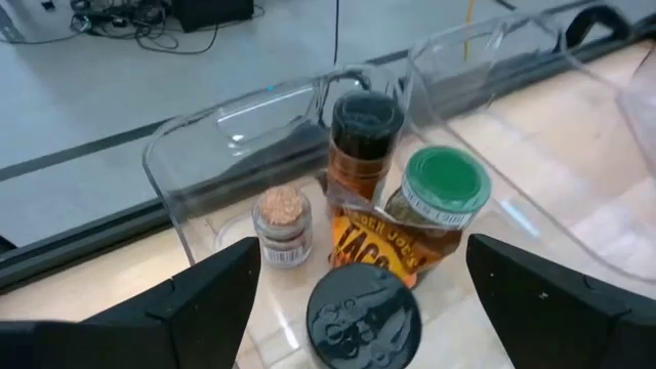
If the orange bottle @ (365, 144) were picked up and set down right beside the black-lidded jar @ (365, 306), would it have moved mostly toward the camera or away from the camera? Toward the camera.
When packing items in order from the camera's right side to its left side, would the gripper be packed before the green-lidded jar @ (442, 187)? No.
In a horizontally flipped copy of this photo, which side of the green-lidded jar @ (442, 187) would the cork-topped jar @ (282, 221) be on: right or left? Right.
Which side of the gripper, from the camera's view, would an incorrect description put the cork-topped jar @ (282, 221) on, left or right? Right.
